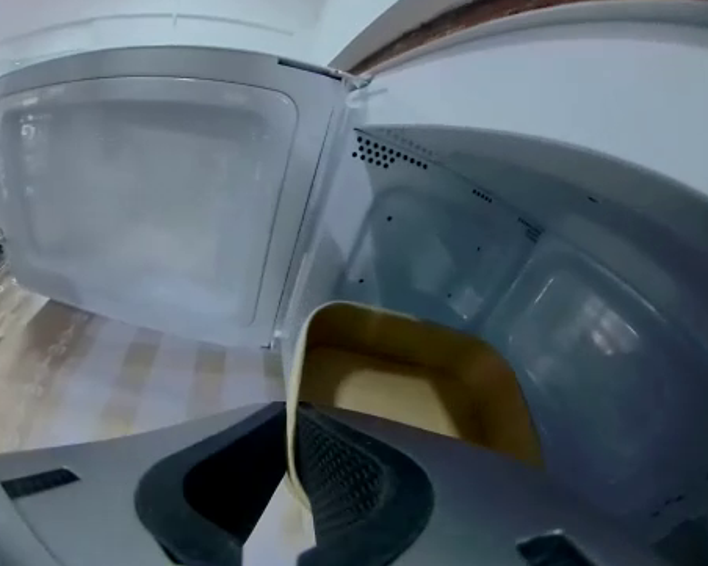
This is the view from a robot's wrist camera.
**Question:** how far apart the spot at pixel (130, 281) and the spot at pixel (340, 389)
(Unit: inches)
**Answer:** approx. 8.4 in

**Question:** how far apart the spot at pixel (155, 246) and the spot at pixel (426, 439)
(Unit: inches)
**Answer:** approx. 8.9 in

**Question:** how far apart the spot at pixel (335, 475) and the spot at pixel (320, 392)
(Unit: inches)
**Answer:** approx. 2.4 in

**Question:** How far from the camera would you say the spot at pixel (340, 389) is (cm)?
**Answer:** approx. 14.0 cm

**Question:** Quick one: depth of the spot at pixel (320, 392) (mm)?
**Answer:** approx. 134 mm

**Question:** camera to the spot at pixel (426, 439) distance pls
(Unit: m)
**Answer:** approx. 0.077 m

